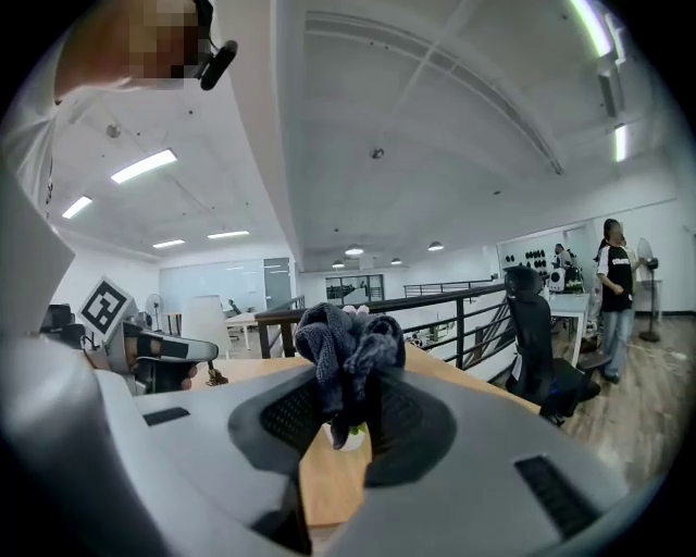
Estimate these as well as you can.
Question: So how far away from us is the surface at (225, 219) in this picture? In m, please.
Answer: Roughly 4.30m

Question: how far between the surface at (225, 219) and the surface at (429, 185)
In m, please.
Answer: Roughly 5.90m

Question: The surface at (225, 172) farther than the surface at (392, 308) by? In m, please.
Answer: Roughly 1.48m

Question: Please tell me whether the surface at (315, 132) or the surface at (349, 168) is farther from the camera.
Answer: The surface at (349, 168)

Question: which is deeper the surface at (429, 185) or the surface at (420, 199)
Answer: The surface at (420, 199)

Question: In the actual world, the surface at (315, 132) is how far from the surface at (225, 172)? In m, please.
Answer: Roughly 2.10m

